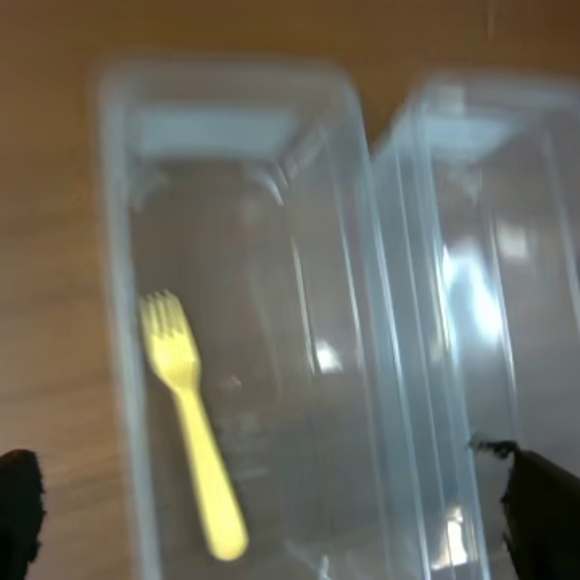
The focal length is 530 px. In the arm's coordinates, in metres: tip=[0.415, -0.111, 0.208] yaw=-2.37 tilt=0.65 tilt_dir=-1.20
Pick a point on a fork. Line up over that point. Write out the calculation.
Fork: pixel (173, 356)
Spot straight below the gripper: (164, 396)
Offset right in the picture ~ 0.003 m
Offset up in the picture ~ 0.023 m
Picture right, in the arm's axes = (cos(yaw), sin(yaw)) = (cos(-2.37), sin(-2.37)) = (-0.717, -0.697)
Picture up, in the arm's axes = (-sin(yaw), cos(yaw)) = (0.697, -0.717)
Move = offset right * picture right + offset up * picture up = 0.003 * (-0.717, -0.697) + 0.023 * (0.697, -0.717) = (0.014, -0.019) m
New position = tip + move = (0.415, -0.111) + (0.014, -0.019) = (0.429, -0.130) m
Distance to move = sqrt(0.014**2 + (-0.019)**2) = 0.024 m
Already lined up (within 0.02 m)? 0.024 >= 0.02, so no
